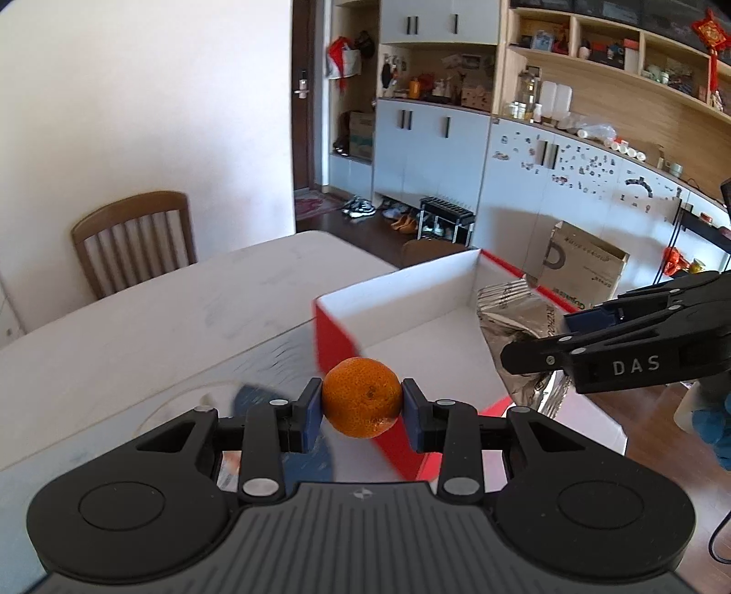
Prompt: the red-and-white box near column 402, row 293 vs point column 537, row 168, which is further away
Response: Point column 537, row 168 is the farther one.

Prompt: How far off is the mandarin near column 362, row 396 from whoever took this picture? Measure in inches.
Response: 4.8 in.

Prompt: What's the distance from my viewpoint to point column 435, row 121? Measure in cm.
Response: Approximately 186.8 cm.

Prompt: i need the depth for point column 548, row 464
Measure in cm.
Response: Close to 6.2 cm.

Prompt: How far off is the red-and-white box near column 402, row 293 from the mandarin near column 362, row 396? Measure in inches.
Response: About 12.1 in, straight-line.

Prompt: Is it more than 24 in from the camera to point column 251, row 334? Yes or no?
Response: No

